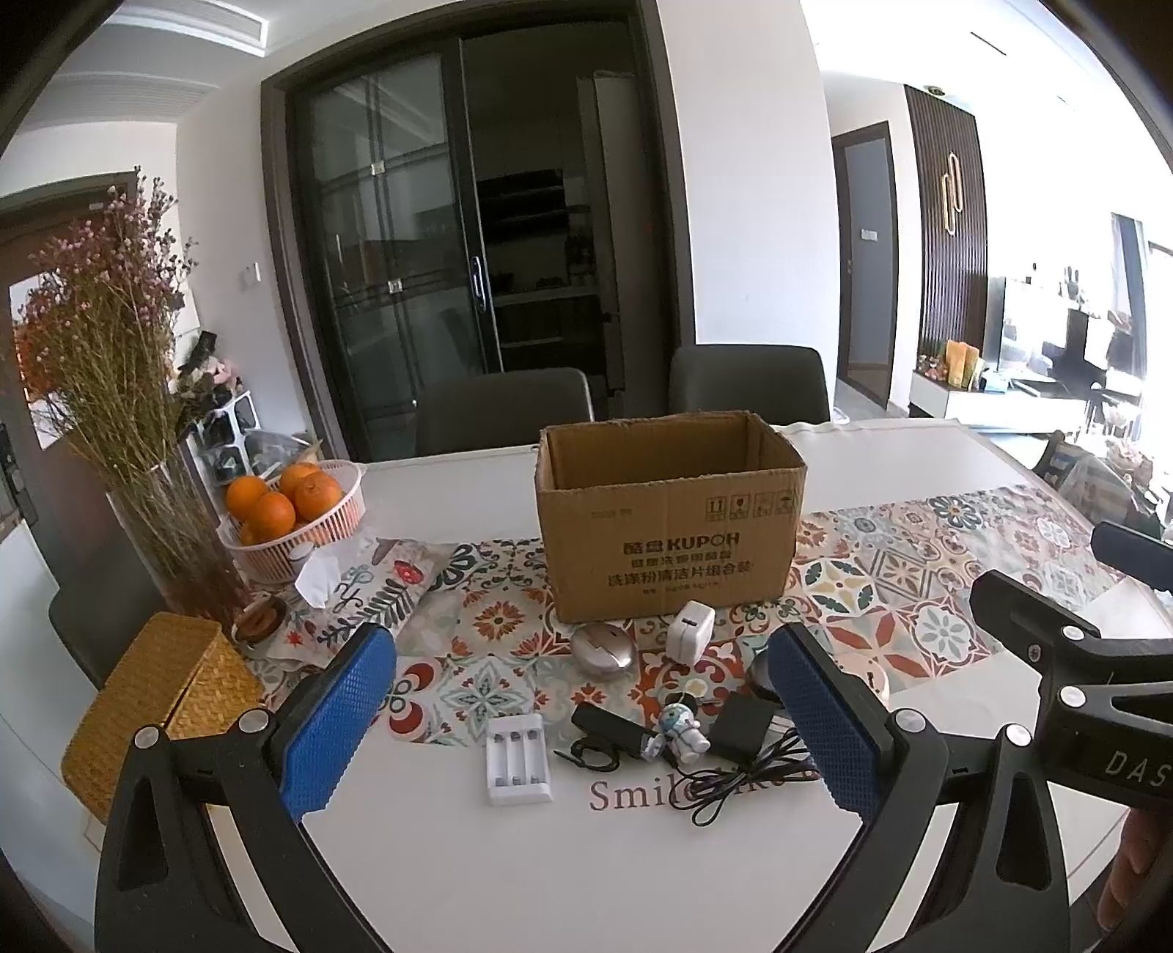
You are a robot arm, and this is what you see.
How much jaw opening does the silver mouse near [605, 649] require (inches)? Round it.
about 2 in
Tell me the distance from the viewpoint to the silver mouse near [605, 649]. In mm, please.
about 369 mm
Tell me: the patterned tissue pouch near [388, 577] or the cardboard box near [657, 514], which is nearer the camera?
the cardboard box
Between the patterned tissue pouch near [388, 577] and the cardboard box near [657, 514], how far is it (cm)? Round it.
about 28 cm
